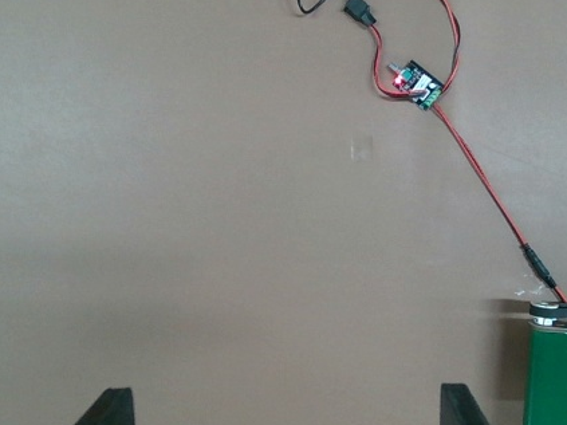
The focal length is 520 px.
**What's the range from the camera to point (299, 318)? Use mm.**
597 mm

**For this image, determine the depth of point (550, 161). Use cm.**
57.4 cm

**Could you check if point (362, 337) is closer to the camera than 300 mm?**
no

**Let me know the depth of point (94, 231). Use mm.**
604 mm

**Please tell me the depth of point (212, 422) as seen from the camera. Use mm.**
607 mm

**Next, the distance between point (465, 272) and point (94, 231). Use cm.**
42.5 cm

